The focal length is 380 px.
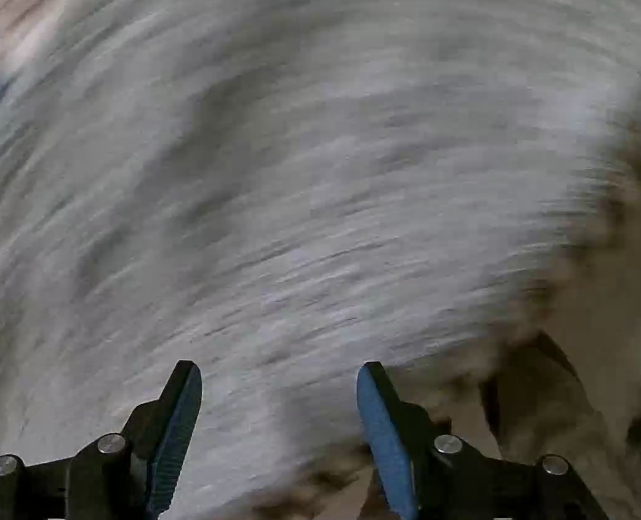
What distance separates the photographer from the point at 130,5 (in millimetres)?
94

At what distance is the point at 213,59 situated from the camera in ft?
0.322

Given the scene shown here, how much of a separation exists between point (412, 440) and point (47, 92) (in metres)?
0.164

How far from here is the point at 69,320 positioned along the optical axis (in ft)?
0.417

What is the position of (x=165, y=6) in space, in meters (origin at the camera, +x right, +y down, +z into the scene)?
(-0.047, -0.083, 0.094)

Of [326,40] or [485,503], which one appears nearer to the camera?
[485,503]

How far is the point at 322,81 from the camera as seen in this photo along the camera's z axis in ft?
0.317

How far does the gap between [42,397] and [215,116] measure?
15.9cm

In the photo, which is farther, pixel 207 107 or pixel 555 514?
pixel 207 107

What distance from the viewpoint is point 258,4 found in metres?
0.093

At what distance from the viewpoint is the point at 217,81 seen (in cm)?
10.0

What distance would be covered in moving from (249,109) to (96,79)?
0.059 metres

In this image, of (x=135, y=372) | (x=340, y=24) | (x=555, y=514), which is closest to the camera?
(x=555, y=514)

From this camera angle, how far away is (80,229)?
0.117m

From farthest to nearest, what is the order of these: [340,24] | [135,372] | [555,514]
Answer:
[135,372] > [340,24] > [555,514]

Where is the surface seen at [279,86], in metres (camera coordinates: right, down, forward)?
(-0.011, -0.050, 0.099)

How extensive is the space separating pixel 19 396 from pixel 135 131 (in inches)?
6.28

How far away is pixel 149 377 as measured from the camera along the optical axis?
0.125 metres

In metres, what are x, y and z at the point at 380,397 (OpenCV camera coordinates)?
(0.016, 0.036, 0.093)

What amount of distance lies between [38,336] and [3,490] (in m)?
0.109

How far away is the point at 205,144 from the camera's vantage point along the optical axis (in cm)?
10.5

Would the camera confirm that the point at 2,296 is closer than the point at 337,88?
No
